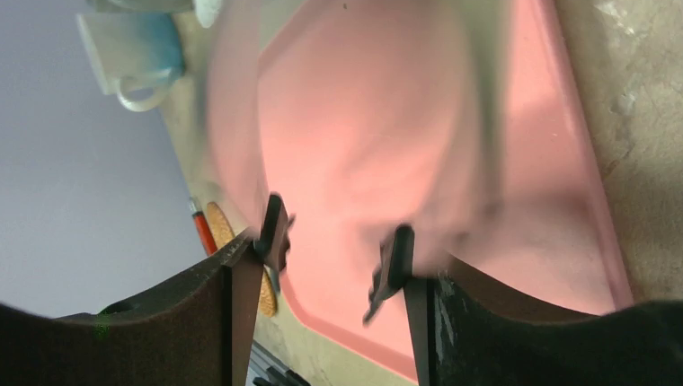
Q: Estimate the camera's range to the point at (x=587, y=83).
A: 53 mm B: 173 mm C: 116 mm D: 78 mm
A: C
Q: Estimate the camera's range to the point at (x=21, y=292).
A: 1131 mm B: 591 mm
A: B
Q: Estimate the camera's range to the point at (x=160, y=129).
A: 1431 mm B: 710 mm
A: B
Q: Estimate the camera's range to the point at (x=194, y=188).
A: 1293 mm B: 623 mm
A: B
